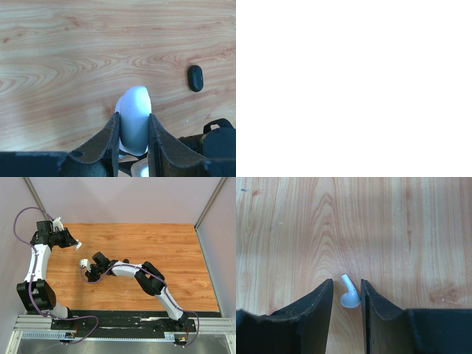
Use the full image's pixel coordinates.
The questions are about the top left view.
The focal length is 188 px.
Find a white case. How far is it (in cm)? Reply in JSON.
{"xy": [135, 106], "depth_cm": 13.5}
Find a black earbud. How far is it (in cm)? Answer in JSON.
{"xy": [195, 78], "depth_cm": 45.6}
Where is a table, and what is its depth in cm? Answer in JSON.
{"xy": [36, 54], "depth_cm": 31.2}
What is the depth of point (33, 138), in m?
0.312
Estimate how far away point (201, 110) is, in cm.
49.8
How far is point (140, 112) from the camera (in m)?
0.134
